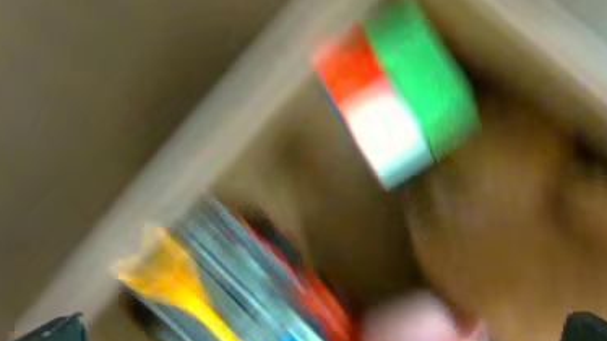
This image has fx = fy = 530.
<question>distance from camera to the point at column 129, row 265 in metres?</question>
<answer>0.195</answer>
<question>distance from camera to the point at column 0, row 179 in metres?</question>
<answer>0.292</answer>
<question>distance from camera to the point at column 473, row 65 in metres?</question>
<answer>0.221</answer>
